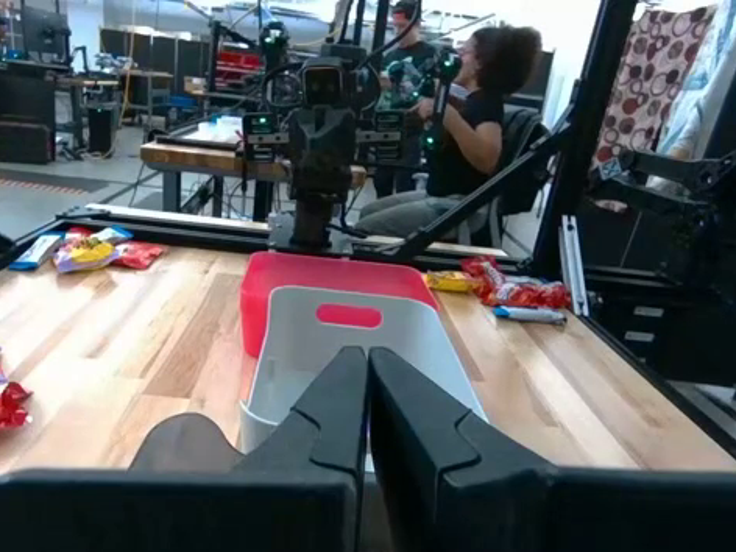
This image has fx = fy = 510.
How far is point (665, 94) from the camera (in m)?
2.99
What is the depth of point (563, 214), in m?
0.74
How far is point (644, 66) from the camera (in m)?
3.13
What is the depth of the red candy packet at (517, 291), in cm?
68.0
